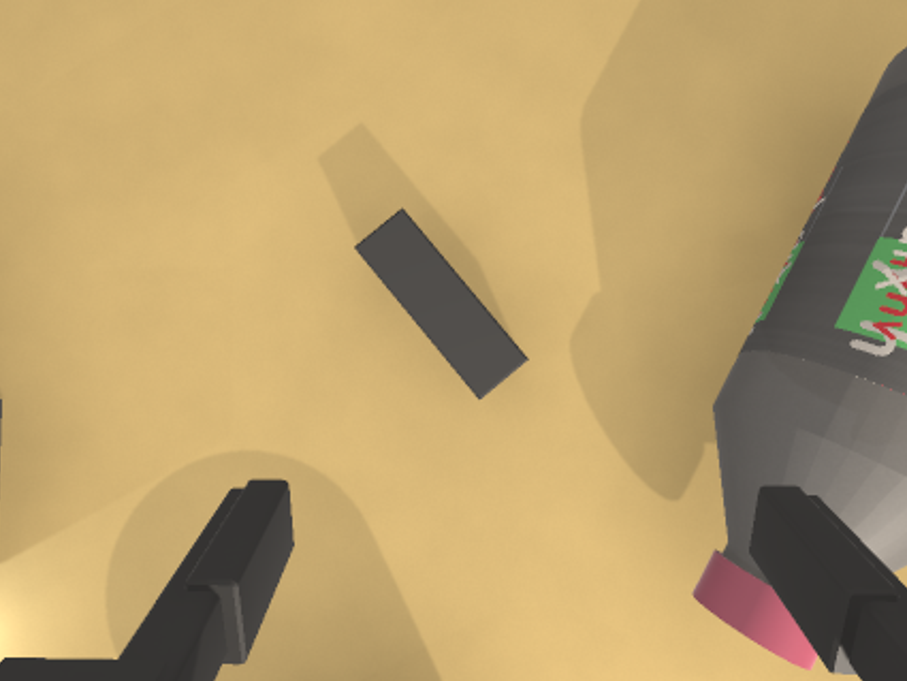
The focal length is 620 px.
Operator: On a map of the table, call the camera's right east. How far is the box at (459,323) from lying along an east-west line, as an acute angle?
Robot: 51°
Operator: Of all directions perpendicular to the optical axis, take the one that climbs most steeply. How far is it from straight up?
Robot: 87°
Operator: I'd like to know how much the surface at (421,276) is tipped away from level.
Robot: 0°
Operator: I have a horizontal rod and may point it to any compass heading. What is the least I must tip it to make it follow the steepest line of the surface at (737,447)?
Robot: 81°
